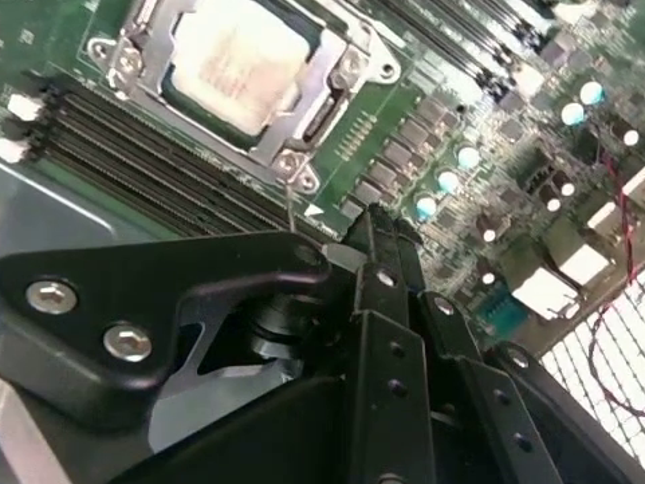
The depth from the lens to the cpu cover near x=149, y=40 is 8 in.
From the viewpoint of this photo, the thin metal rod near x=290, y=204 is 9 in away.
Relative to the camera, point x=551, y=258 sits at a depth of 8 in.
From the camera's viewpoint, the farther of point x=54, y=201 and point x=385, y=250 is point x=54, y=201.
